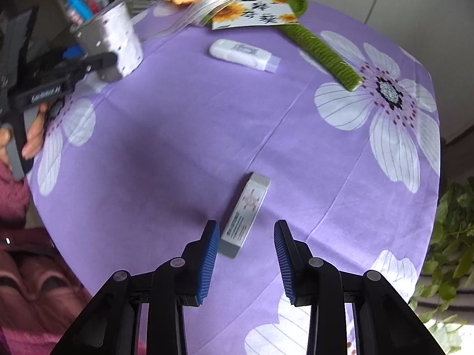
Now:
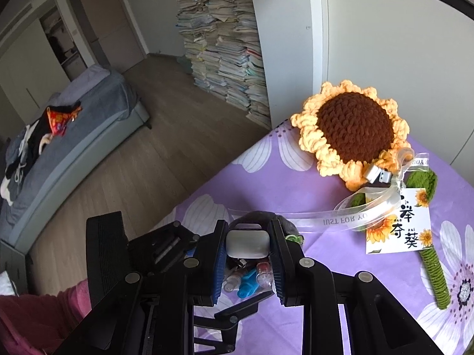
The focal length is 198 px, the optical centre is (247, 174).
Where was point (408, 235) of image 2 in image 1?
[263, 17]
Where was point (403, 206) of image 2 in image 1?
[255, 3]
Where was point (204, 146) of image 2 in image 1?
hidden
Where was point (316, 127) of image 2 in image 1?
out of view
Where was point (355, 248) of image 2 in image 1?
[208, 38]
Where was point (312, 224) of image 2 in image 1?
[168, 33]
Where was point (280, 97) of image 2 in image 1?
hidden
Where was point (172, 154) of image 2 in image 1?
hidden
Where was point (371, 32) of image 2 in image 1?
out of view
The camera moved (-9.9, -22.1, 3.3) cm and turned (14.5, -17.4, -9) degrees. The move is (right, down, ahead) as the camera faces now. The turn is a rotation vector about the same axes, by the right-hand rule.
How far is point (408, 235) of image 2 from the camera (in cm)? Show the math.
Match in image 1: (263, 17)
Lens distortion: too large to triangulate
Estimated depth ≈ 18.5 cm
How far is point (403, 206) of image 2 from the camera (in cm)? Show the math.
Match in image 1: (255, 3)
Lens distortion: too large to triangulate
Estimated depth ≈ 20.4 cm
